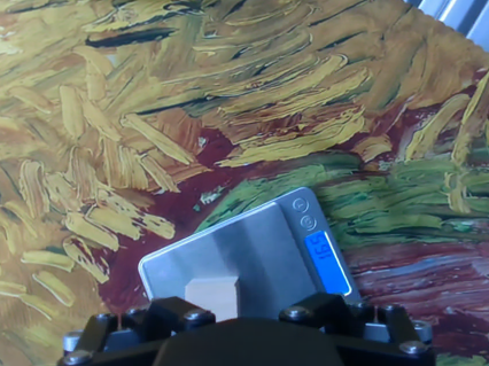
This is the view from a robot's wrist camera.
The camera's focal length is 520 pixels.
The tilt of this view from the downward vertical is 5°.
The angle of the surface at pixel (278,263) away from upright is 89°.
